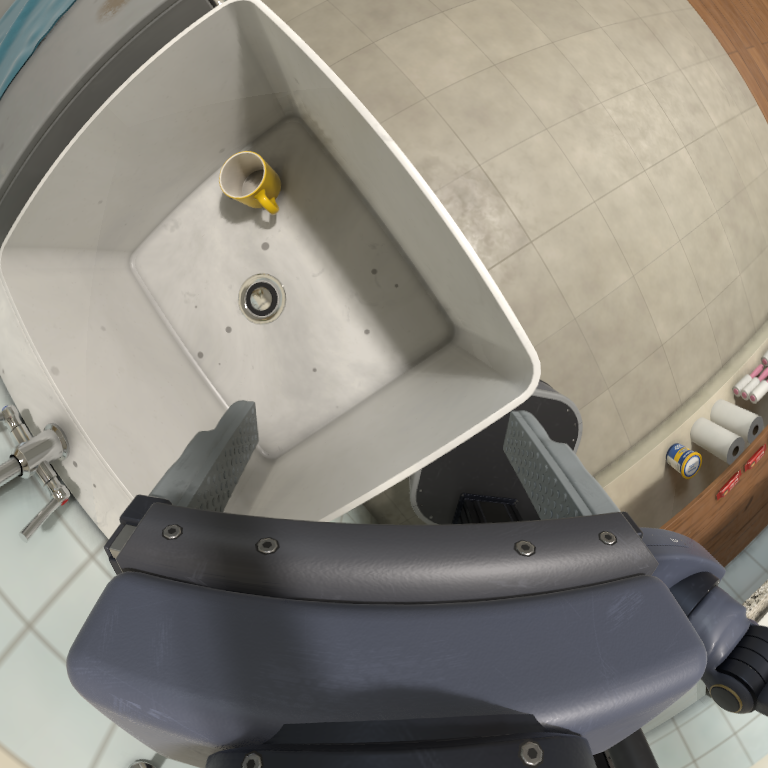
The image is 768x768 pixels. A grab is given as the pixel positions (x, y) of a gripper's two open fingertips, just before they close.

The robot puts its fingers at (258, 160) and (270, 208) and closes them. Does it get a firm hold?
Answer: No

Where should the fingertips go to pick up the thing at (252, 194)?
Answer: [[244, 207], [268, 157]]

